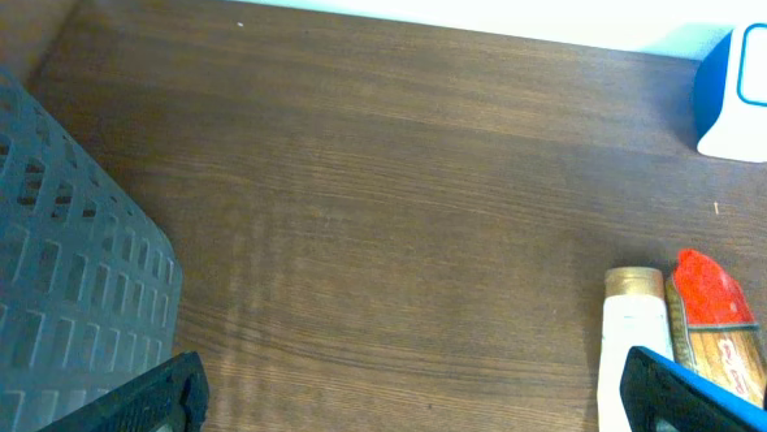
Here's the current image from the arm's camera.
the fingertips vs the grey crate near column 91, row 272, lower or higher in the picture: lower
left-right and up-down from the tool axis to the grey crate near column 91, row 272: left: 20.6 centimetres, then down: 7.2 centimetres
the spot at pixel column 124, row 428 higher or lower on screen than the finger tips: lower
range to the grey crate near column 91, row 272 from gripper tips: 26.6 centimetres
